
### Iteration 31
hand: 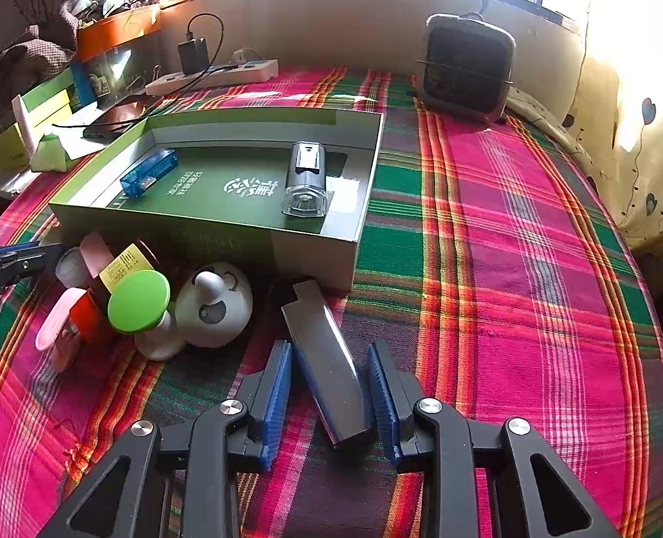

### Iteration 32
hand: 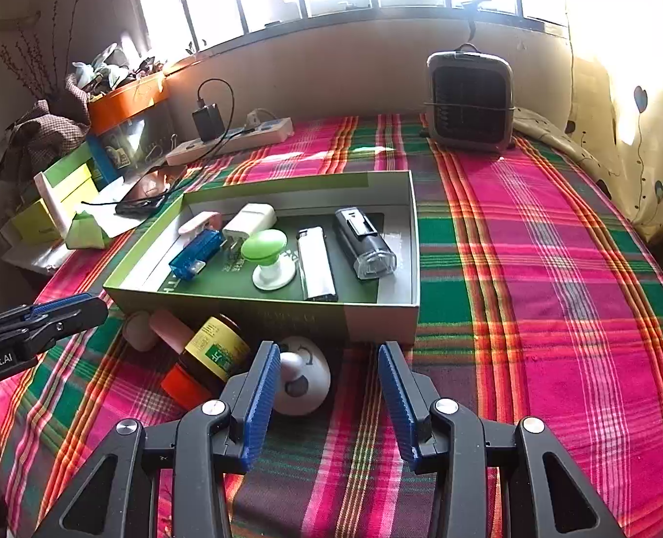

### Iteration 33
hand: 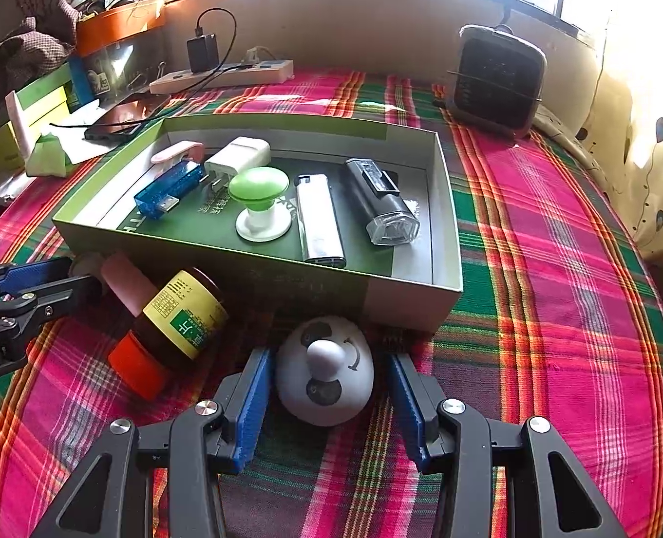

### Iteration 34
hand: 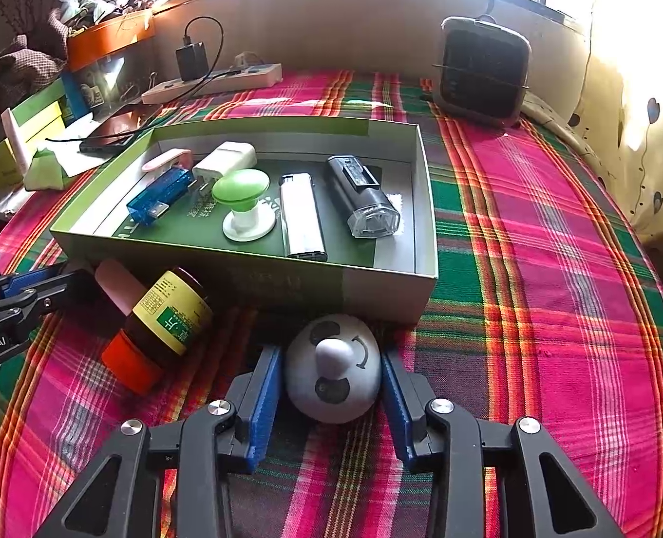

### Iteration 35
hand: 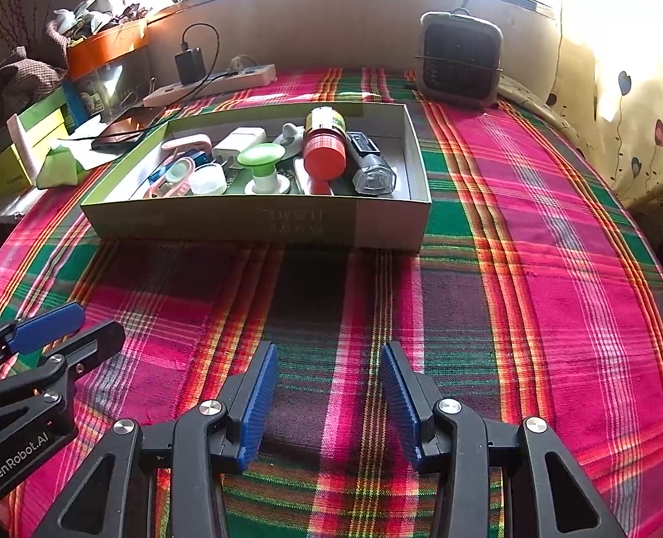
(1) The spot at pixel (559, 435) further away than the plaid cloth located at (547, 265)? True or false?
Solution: False
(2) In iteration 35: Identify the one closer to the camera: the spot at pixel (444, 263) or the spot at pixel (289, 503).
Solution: The spot at pixel (289, 503)
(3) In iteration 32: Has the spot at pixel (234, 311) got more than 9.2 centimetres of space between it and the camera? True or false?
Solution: True
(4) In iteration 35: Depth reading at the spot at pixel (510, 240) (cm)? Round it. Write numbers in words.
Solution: Seventeen centimetres
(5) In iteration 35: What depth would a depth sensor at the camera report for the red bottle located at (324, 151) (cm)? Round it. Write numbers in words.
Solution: Eighteen centimetres
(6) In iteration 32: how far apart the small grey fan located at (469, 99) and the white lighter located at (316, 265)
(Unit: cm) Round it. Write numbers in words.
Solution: Twenty-nine centimetres
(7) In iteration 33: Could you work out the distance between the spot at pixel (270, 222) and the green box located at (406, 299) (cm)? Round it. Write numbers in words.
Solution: Nine centimetres
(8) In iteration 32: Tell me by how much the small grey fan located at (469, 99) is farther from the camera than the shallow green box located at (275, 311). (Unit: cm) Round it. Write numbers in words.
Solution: Fourteen centimetres
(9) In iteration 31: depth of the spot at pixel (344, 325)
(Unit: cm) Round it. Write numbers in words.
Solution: Fourteen centimetres
